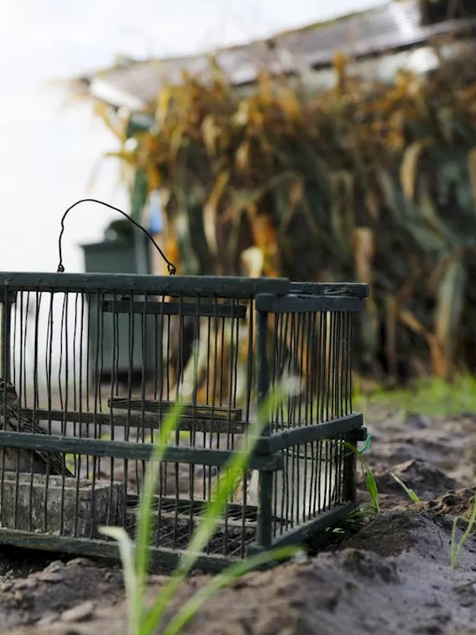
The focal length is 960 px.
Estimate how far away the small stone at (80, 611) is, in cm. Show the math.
Edge pixels: (61, 621), (95, 605)
Actual span: about 7.9 cm
Span in the image = sqrt((95 - 61)^2 + (621 - 605)^2) = 38 px
Depth = focal length * actual span / span in the image = 960 * 7.9 / 38 = 199.6 cm
